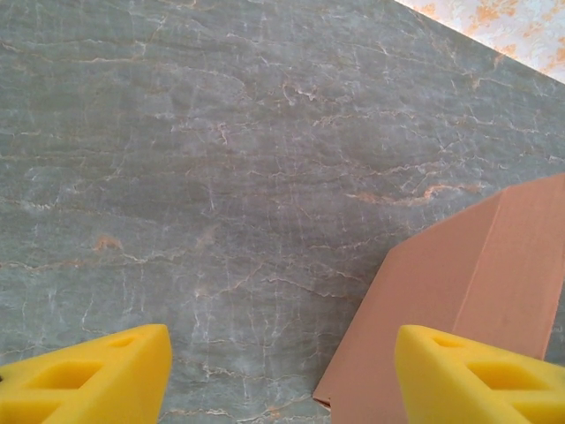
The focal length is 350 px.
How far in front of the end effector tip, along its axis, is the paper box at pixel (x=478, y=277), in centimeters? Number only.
6.0
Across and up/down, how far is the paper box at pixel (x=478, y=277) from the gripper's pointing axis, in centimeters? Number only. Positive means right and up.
(8.8, -2.2)
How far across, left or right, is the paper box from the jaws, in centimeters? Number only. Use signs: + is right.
8.8
